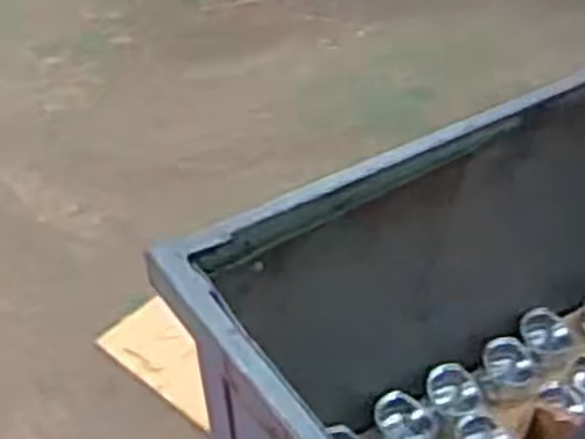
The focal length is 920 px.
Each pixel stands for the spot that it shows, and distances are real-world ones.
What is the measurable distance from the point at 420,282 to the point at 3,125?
110.1 cm

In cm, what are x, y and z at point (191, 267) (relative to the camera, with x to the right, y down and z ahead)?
(-8.1, 4.0, 76.0)

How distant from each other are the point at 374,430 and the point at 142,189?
877mm

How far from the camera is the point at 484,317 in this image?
1.149 meters

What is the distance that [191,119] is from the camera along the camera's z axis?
1844 mm

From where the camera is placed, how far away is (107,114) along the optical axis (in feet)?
6.127

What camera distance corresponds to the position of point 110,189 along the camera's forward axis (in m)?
1.800

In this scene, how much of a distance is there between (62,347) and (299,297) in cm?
75.5

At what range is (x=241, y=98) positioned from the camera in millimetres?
1853

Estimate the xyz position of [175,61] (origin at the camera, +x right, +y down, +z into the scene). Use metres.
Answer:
(-0.226, -0.306, 1.890)

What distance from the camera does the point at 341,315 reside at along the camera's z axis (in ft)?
3.233

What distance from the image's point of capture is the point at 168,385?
1481mm

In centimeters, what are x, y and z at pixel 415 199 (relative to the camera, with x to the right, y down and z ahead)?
(13.3, -2.1, 99.2)

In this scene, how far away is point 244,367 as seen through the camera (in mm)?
680

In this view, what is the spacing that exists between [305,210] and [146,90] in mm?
1131

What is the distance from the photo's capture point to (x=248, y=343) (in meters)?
0.698
